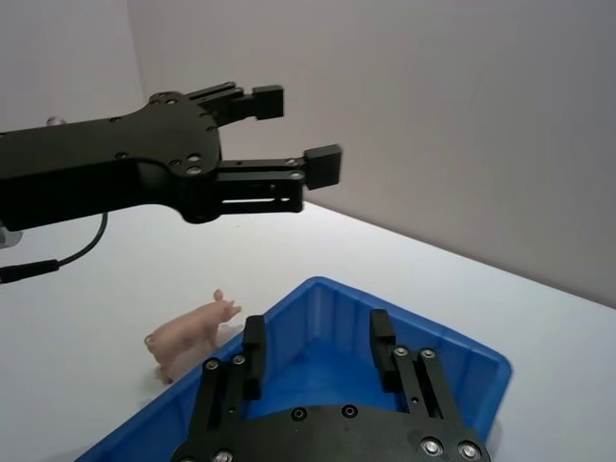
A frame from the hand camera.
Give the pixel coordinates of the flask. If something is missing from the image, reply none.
none
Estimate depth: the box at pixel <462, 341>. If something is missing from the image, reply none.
28.6 cm
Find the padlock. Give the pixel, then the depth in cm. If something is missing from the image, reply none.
none
